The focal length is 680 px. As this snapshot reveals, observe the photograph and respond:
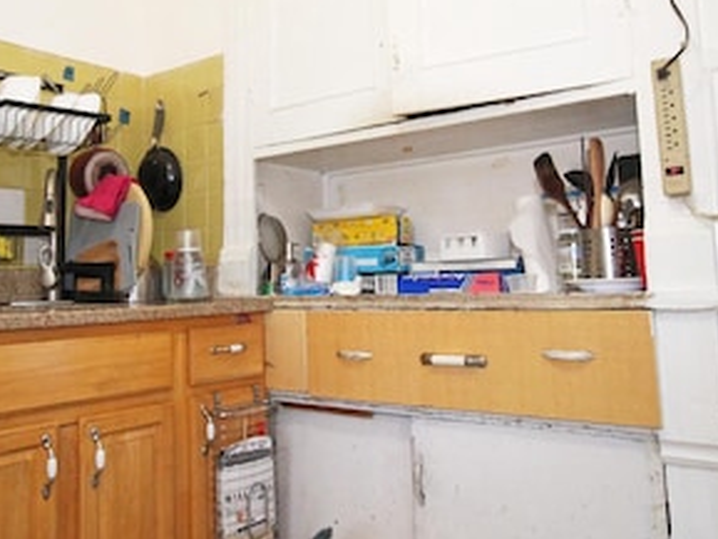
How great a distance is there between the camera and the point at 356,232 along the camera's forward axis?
217 centimetres

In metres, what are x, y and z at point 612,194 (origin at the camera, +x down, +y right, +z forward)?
(-0.20, 0.63, 1.77)

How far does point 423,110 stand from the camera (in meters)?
1.81

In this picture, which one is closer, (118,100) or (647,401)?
(647,401)

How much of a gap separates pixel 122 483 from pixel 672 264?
1297 millimetres

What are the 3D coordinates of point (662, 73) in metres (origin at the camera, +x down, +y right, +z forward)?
(-0.43, 0.65, 1.49)

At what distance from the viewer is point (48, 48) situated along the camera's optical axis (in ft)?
7.06

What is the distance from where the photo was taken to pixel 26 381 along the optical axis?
139cm

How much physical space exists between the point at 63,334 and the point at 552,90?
1271 mm

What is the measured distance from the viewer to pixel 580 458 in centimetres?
154

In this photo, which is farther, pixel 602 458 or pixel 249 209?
pixel 249 209

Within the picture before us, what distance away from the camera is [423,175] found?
2265mm

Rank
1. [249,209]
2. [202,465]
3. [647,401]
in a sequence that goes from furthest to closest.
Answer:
[249,209], [202,465], [647,401]

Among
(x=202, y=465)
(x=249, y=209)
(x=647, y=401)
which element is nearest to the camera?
(x=647, y=401)

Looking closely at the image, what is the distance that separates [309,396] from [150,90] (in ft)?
4.42

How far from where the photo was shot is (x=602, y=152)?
1.78 m

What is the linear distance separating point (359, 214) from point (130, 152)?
3.02 ft

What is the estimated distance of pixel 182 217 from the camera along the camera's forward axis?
7.91 feet

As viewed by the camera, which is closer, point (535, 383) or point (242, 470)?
point (535, 383)

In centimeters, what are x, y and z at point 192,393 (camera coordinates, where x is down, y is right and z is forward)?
(31, -44, 176)

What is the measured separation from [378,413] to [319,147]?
2.65 ft

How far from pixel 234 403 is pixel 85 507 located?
0.48 meters

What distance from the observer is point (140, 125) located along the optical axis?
2.46 metres
